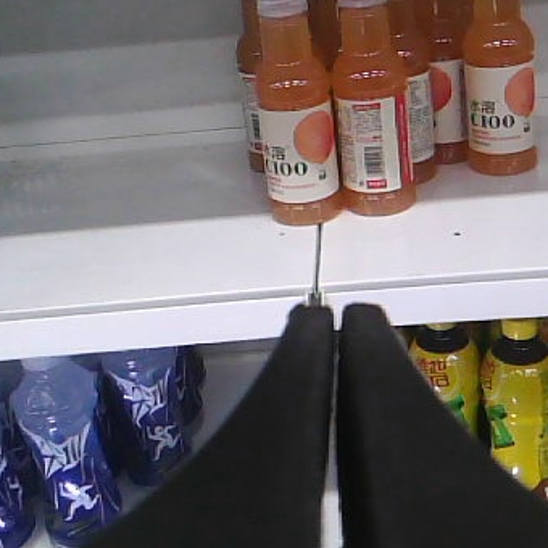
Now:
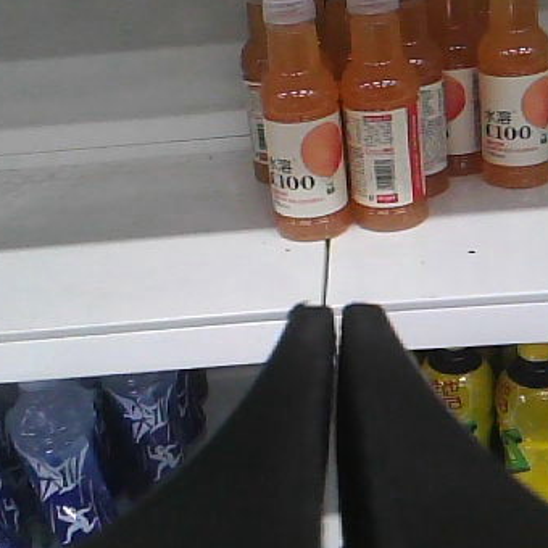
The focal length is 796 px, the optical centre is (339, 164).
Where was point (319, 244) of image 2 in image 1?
[312, 228]
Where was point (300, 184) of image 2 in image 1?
[293, 170]
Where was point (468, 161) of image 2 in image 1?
[454, 150]
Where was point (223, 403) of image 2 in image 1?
[221, 395]
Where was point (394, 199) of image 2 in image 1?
[383, 184]
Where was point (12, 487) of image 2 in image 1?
[16, 466]
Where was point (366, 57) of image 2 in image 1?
[356, 48]
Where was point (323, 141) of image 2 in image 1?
[314, 128]
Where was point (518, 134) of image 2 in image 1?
[501, 123]
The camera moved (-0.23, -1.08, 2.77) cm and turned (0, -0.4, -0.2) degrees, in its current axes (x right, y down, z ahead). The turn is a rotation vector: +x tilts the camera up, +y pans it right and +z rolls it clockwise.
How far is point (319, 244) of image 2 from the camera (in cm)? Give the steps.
Match in image 1: (312, 228)
Lens distortion: small
With the camera's turn undone = (312, 228) rotated by (0, 0.4, 0.2) degrees = (317, 228)
Disparity in y = 228 - 244 = -16 px
Pixels from centre = 228 - 164 = 64 px
Depth = (focal length * move down - pixels from centre * move ahead) / disparity = (796 * (-1.08) - 64 * 2.77) / (-16) = (-859.68 - 177.28) / (-16) = -1036.96 / (-16) = 64.8 cm
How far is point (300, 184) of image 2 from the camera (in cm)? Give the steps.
Match in image 1: (293, 170)
Lens distortion: small
With the camera's turn undone = (293, 170) rotated by (0, 0.4, 0.2) degrees = (299, 170)
Disparity in y = 170 - 184 = -14 px
Pixels from centre = 170 - 164 = 6 px
Depth = (focal length * move down - pixels from centre * move ahead) / disparity = (796 * (-1.08) - 6 * 2.77) / (-14) = (-859.68 - 16.62) / (-14) = -876.3 / (-14) = 62.6 cm
